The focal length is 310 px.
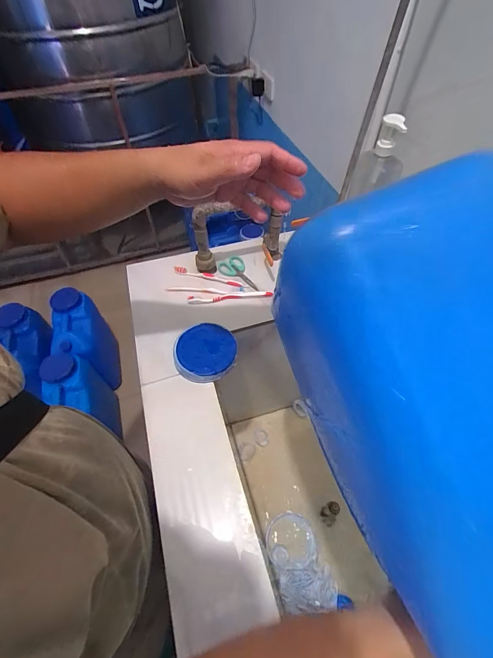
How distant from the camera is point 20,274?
6.353 feet

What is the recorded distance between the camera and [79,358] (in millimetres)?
1220

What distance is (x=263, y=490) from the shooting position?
0.838 meters

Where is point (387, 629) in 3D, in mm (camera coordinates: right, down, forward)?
(131, 279, 291)

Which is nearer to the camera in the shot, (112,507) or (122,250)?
(112,507)

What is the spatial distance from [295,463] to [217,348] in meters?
0.476

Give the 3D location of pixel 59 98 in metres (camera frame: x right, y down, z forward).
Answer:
(-0.872, -1.077, 1.464)

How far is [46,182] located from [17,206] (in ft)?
0.163

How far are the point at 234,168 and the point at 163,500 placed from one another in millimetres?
455

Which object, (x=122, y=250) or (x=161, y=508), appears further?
(x=122, y=250)

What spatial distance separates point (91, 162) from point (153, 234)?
5.882 feet

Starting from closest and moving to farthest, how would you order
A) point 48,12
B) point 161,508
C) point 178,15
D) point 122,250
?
point 161,508 < point 48,12 < point 178,15 < point 122,250

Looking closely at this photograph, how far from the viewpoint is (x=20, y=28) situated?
1.277 m

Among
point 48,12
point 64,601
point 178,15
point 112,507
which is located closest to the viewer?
point 64,601

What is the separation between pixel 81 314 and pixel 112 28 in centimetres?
121.1

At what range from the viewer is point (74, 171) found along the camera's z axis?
13.91 inches

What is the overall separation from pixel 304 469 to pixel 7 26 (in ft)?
6.624

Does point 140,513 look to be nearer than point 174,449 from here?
Yes

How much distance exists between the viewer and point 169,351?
61.6 centimetres

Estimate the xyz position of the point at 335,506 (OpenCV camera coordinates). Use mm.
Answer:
(208, 413, 731)

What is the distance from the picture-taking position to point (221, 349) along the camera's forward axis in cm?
58.9

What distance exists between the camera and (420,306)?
0.797 feet

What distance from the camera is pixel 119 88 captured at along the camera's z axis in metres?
1.441
